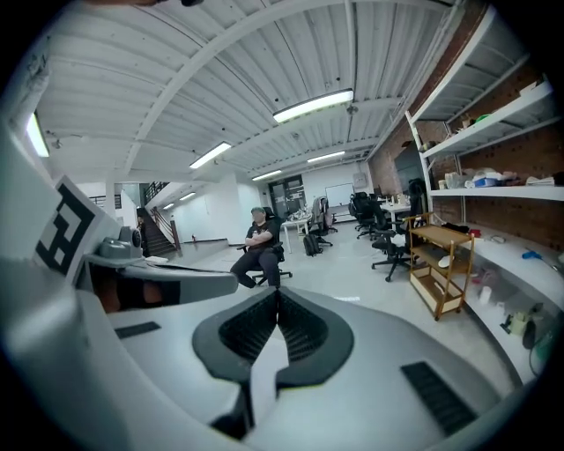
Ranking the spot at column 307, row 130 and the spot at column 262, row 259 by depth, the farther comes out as the spot at column 307, row 130.
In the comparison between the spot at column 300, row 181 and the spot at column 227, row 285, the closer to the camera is the spot at column 227, row 285.
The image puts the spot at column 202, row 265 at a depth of 11 feet.
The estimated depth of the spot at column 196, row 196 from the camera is 16 feet.
